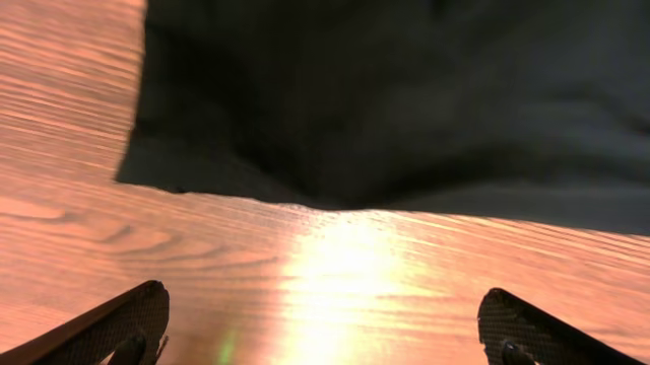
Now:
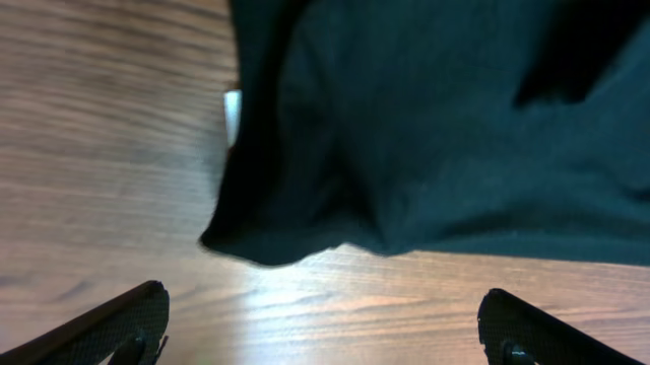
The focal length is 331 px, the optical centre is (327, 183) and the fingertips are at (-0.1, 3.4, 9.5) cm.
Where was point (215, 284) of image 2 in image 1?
[238, 245]
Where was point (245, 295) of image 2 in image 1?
[266, 261]
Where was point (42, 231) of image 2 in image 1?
[96, 173]
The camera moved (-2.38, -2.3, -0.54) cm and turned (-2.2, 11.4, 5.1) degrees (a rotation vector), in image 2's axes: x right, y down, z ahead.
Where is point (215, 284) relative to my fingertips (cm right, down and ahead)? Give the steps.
In image 1: (238, 245)
Lens distortion: small
With the camera's turn undone = (238, 245) rotated by (2.2, -11.4, -5.1) degrees = (169, 247)
Disparity in x = 169 − 215 = -46 px
Pixels from centre = 169 − 327 = -158 px
Depth = (focal length × move right − pixels from centre × move ahead) / disparity = (331 × (-2.38) − (-158) × (-0.54)) / (-46) = (-787.78 − 85.32) / (-46) = -873.1 / (-46) = 19.0 cm
Right of the camera = (x − centre x) × depth / focal length = (215 − 327) × 19.0 / 331 = -6.4 cm
Down from the camera = (y − centre y) × depth / focal length = (284 − 183) × 19.0 / 331 = 5.8 cm
Offset = (right, down, depth) − fingertips = (-6.4, 5.8, 19.0) − (-0.1, 3.4, 9.5) = (-6.3, 2.4, 9.5) cm
Is that point where the fingertips would close? no
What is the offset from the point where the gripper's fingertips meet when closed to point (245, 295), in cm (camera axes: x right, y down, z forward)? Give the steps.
In image 1: (266, 261)
Lens distortion: small
With the camera's turn undone = (266, 261) rotated by (2.2, -11.4, -5.1) degrees = (202, 260)
Disparity in x = 202 − 245 = -43 px
Pixels from centre = 202 − 327 = -125 px
Depth = (focal length × move right − pixels from centre × move ahead) / disparity = (331 × (-2.38) − (-125) × (-0.54)) / (-43) = (-787.78 − 67.5) / (-43) = -855.28 / (-43) = 19.9 cm
Right of the camera = (x − centre x) × depth / focal length = (245 − 327) × 19.9 / 331 = -4.9 cm
Down from the camera = (y − centre y) × depth / focal length = (295 − 183) × 19.9 / 331 = 6.7 cm
Offset = (right, down, depth) − fingertips = (-4.9, 6.7, 19.9) − (-0.1, 3.4, 9.5) = (-4.8, 3.3, 10.4) cm
Is that point where the fingertips would close? no
